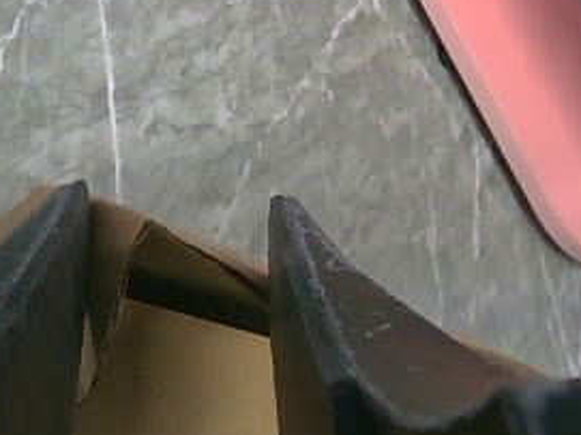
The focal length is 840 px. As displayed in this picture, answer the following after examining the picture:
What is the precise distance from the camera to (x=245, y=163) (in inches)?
18.01

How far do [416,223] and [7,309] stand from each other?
0.467m

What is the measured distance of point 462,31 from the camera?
57.0cm

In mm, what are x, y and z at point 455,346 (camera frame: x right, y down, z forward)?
(16, 12, 87)

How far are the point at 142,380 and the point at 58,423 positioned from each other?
0.062 m

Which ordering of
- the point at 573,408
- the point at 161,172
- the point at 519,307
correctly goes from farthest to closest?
the point at 519,307
the point at 161,172
the point at 573,408

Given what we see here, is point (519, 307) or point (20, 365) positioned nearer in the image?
point (20, 365)

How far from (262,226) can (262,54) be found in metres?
0.101

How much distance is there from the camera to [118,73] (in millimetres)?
412

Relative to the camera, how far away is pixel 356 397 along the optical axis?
68 mm

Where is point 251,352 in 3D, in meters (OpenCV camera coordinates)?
(-0.009, 0.030, 0.195)

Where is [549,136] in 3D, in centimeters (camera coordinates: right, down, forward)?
(18.5, -6.0, 61.6)

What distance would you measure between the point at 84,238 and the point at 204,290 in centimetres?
5.8

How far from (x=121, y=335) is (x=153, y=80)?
270 millimetres

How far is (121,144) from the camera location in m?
0.407

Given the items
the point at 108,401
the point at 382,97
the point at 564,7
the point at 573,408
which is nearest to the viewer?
the point at 573,408

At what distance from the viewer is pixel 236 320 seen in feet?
0.644

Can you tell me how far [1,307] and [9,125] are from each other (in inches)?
11.68

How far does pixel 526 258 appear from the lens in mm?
620

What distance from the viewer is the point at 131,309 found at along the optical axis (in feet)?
0.579

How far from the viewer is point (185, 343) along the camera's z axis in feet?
0.603

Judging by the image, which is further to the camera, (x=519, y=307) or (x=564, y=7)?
(x=564, y=7)

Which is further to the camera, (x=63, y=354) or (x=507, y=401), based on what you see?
(x=63, y=354)
